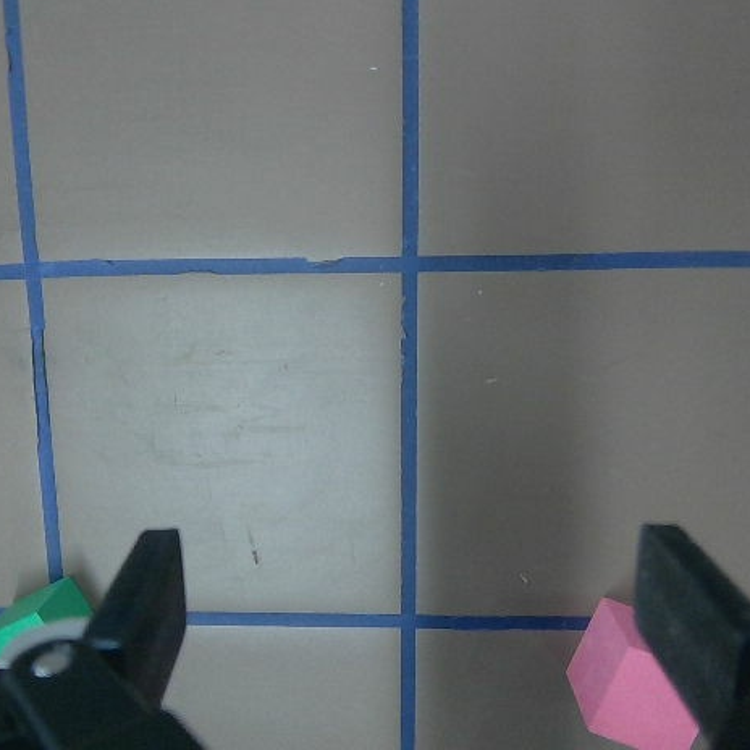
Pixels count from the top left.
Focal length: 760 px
Sideways distance, fingertips to the pink cube at <629, 702>?
Around 14.3 cm right.
How far does the hand have to reach forward to get level with the pink cube at <629, 702>?
24.3 cm forward.
For the green cube at <55, 603>, what's the left/right correction for the gripper?
Close to 21.3 cm left.
How far do you have to raise or lower the gripper, in its own frame, to point straight at the green cube at <55, 603>?
18.6 cm down relative to the gripper axis.
depth of the green cube at <55, 603>
Estimated at 49.3 cm.
